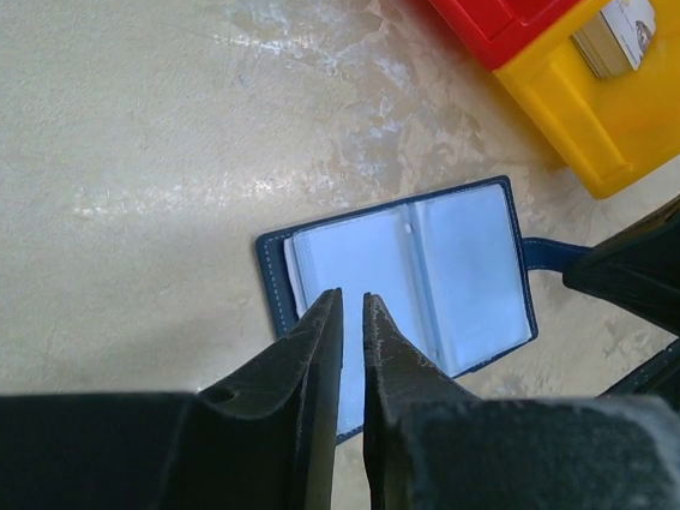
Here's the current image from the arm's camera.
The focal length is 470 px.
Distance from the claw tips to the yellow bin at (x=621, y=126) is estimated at 26.3 cm.
